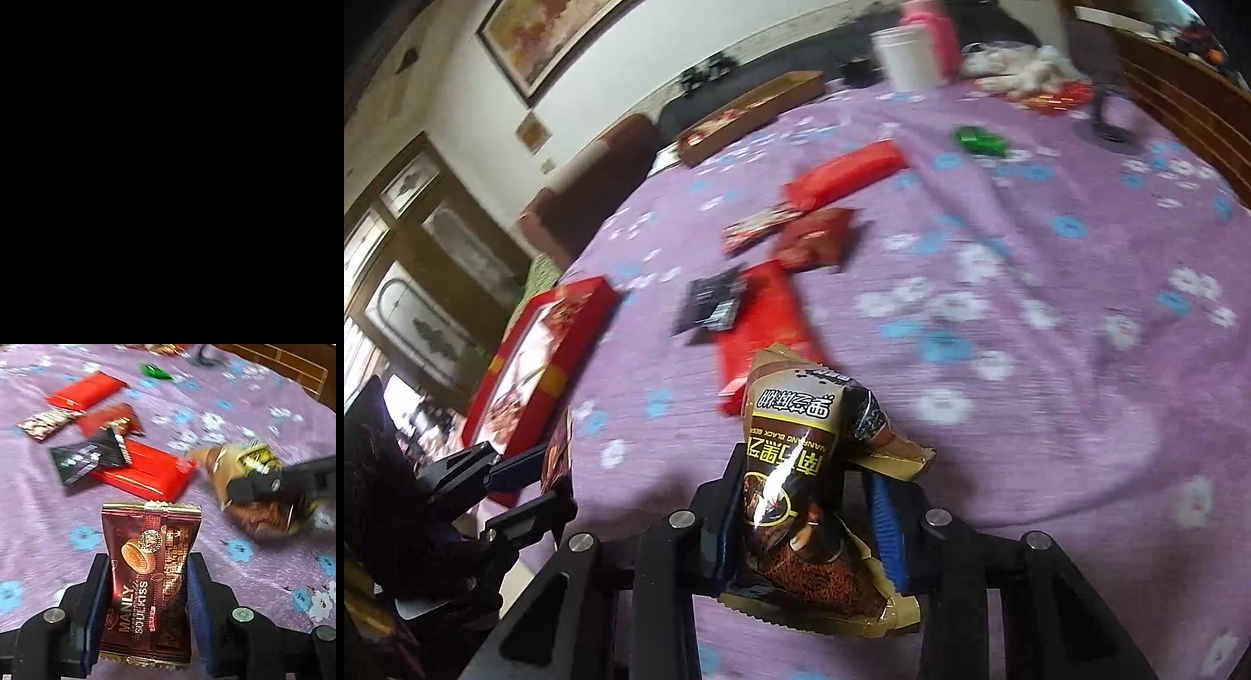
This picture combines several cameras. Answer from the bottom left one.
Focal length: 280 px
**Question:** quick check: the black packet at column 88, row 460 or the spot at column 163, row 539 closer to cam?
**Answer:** spot at column 163, row 539

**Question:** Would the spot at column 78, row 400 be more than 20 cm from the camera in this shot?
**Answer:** yes

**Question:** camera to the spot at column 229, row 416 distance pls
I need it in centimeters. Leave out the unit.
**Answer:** 35.9

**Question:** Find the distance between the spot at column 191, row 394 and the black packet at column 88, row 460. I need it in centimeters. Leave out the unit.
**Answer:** 23.6

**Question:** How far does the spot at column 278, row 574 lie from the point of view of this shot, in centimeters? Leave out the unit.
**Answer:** 19.6

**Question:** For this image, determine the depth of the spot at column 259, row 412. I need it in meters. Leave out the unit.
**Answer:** 0.382

